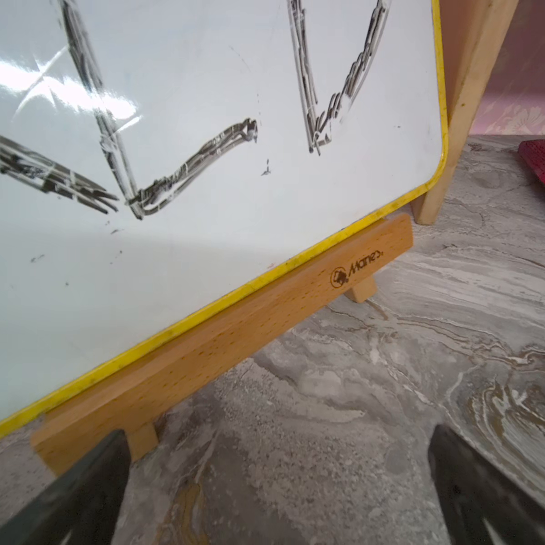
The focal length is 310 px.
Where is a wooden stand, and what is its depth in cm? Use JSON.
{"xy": [143, 390], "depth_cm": 11.6}
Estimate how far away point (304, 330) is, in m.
0.197
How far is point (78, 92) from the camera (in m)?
0.106
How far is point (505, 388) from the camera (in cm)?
16.7
